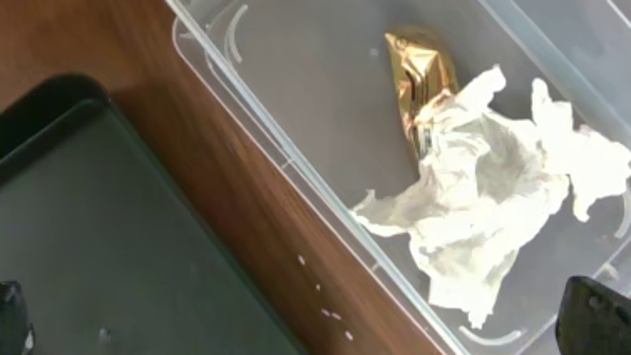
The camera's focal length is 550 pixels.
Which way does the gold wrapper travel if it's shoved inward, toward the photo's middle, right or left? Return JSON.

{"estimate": "left"}

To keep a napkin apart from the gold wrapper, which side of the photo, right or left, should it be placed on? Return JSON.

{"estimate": "left"}

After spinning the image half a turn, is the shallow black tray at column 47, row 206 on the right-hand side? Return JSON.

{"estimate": "yes"}

